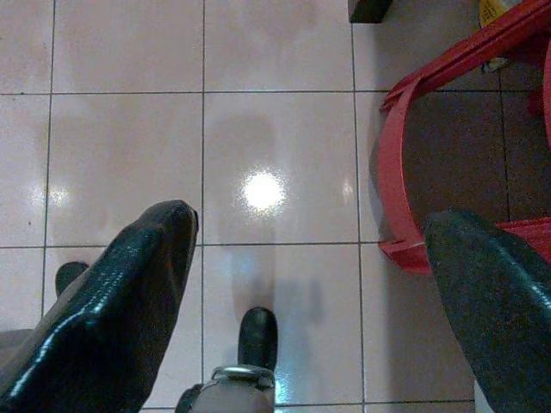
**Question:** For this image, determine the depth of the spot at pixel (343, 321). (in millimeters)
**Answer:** 653 mm

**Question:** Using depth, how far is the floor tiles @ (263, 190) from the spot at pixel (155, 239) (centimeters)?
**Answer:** 60.0 cm

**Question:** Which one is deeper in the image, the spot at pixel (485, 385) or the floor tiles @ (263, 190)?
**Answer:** The floor tiles @ (263, 190)

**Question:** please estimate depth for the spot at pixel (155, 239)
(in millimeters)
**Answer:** 72 mm

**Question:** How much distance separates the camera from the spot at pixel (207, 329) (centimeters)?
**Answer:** 64.6 cm

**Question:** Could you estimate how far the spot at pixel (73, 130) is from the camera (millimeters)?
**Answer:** 665 mm

